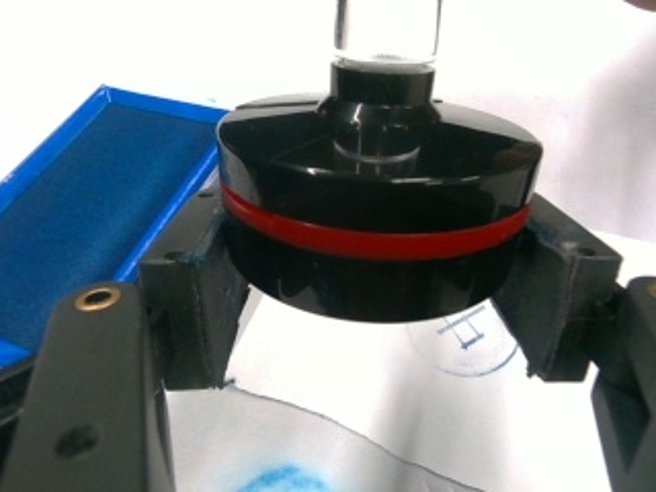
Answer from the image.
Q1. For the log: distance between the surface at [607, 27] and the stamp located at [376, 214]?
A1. 26.2 cm

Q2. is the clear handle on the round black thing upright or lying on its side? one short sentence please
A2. the clear handle is upright.

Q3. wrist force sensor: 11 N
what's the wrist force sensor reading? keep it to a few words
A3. 11 N

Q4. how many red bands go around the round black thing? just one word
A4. one

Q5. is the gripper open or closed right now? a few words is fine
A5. closed around an object

